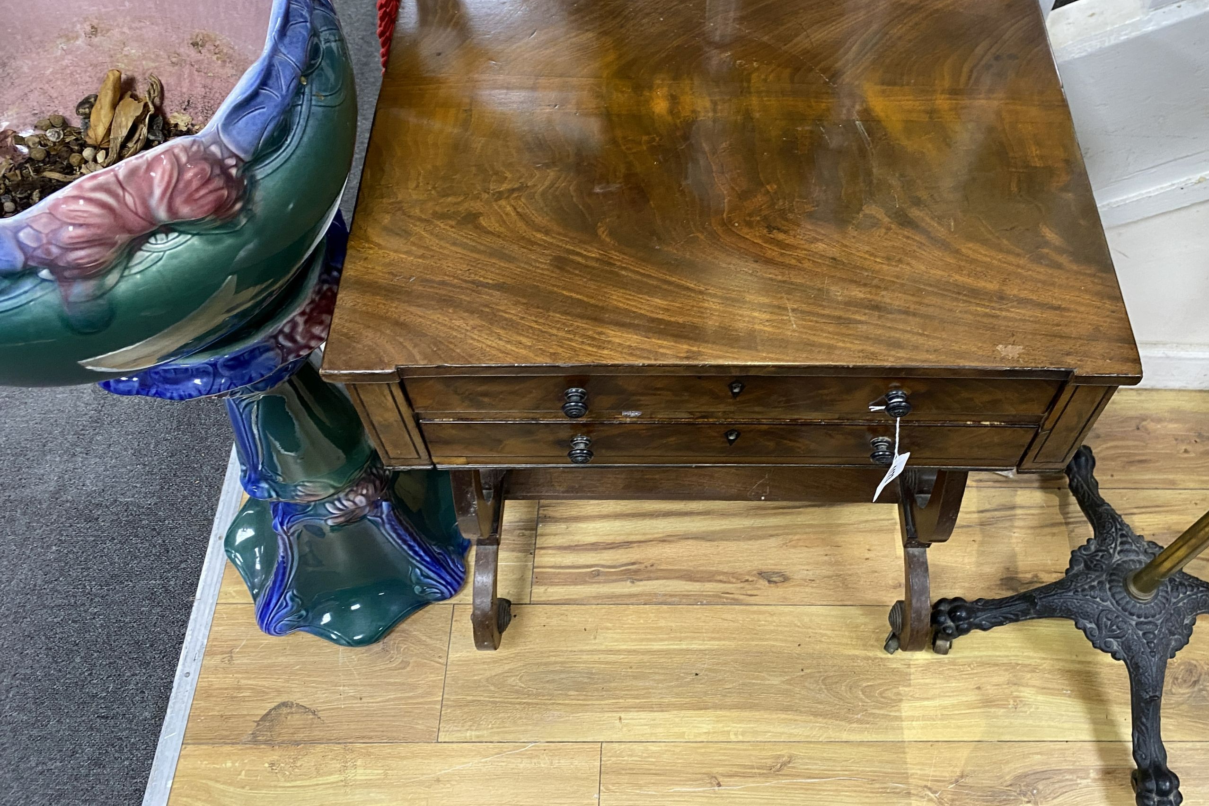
Which is further into the scene, the upper drawer at 728,396 or the ceramic pedestal stand at 318,481?
the ceramic pedestal stand

What's the z-distance of the wooden table top at 721,179 from the camera? Roughly is fine.
1093 millimeters

Work out how far the lower drawer at 719,443 is from the camera's viewpoint. Roughly is fine.
1131 millimeters

